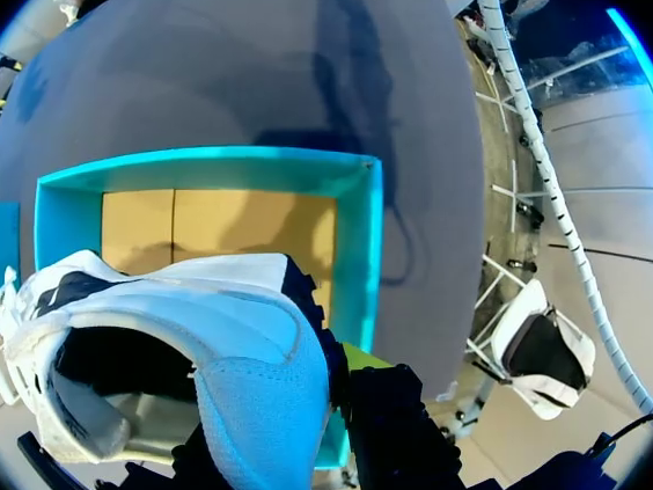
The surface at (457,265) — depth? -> Roughly 32.9 cm from the viewpoint.
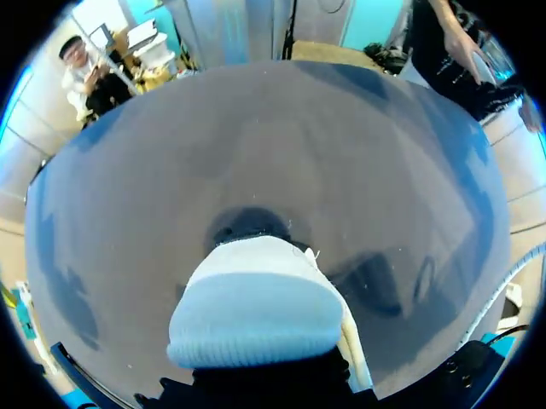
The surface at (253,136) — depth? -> Roughly 16.8 cm from the viewpoint.
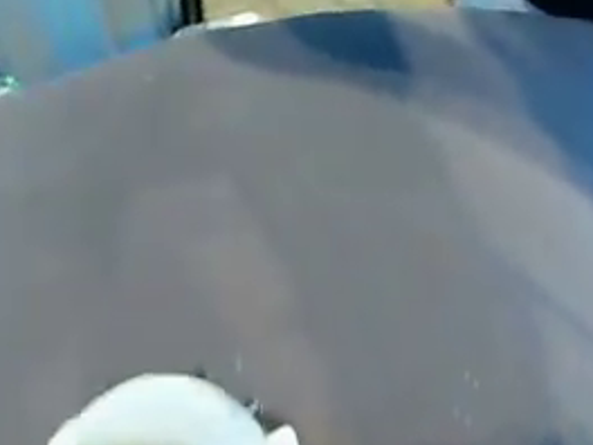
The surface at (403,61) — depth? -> Roughly 33.7 cm from the viewpoint.
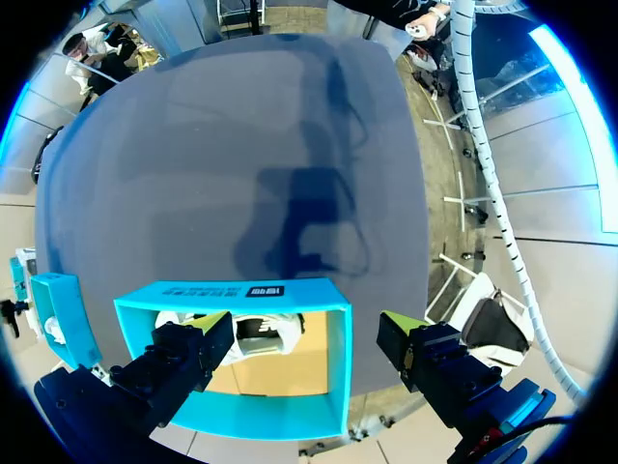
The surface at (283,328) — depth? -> Roughly 27.3 cm from the viewpoint.
